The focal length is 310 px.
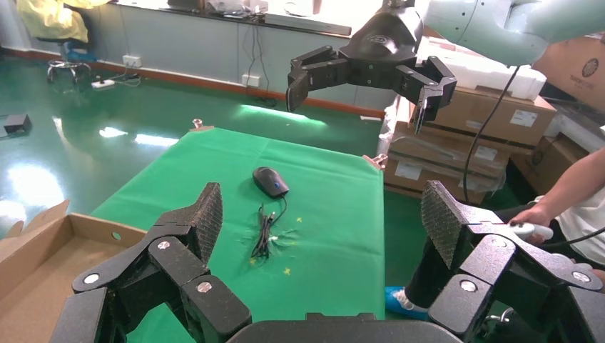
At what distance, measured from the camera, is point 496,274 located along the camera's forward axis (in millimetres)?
89

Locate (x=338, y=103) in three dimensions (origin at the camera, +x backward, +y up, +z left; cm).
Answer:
(-295.0, 68.4, -33.5)

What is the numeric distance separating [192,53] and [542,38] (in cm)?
300.5

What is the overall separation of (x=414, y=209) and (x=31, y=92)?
130.50 inches

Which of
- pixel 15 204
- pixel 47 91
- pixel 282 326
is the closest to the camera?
pixel 282 326

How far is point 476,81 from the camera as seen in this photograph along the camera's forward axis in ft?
5.122

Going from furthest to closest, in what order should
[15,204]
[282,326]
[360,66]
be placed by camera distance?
[15,204], [360,66], [282,326]

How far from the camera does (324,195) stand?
2.445 ft

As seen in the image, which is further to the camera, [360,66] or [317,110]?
[317,110]

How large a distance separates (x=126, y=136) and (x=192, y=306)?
249.0 centimetres

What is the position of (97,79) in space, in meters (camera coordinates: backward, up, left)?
(-3.043, 0.946, 2.036)

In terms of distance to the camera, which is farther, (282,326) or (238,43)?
(238,43)

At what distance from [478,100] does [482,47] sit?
1.171m

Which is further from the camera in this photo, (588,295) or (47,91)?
(47,91)

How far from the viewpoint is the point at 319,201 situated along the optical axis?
2.384 ft

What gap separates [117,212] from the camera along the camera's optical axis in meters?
0.623

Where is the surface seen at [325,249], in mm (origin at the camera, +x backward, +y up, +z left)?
(-603, -144, -43)

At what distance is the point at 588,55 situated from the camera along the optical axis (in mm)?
1722

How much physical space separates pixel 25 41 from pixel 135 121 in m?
2.062

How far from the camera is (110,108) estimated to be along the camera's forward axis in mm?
2571

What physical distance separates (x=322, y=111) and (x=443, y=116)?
4.628 ft

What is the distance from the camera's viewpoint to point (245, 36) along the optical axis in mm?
2763

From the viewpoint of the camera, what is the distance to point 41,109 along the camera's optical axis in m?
2.455
